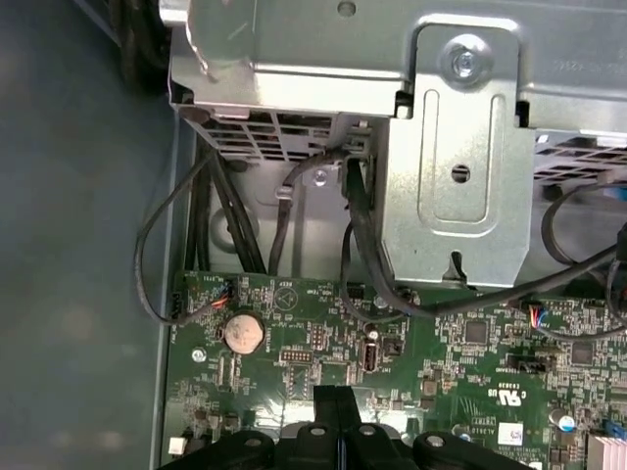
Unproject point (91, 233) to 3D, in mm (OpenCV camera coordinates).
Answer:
(-74, -2, 130)

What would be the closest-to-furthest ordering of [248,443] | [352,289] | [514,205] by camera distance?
1. [248,443]
2. [514,205]
3. [352,289]

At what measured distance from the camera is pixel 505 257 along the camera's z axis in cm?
12.5

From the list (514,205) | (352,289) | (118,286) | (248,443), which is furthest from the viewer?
(352,289)

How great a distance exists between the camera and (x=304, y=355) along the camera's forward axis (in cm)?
20.6

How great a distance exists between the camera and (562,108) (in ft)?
0.42

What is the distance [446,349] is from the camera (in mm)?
206

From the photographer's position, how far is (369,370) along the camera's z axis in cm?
19.3

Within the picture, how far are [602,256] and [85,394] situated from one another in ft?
0.76

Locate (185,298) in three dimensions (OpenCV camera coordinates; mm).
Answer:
(-67, 31, 206)

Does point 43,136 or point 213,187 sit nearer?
point 43,136

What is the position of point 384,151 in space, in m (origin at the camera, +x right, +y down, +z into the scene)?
(0.024, -0.029, 0.129)

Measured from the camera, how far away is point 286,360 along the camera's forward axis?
0.21m

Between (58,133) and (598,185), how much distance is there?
0.23 meters

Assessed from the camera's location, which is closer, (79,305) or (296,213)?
(79,305)

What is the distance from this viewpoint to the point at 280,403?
20.5cm

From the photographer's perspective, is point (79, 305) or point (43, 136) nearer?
point (43, 136)

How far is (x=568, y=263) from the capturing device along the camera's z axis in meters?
0.20

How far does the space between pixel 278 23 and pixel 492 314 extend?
174 mm

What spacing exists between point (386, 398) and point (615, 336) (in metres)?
0.13

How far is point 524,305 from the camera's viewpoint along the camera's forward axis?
19.3 centimetres

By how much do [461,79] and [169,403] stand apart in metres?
0.20

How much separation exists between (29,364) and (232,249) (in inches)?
4.96
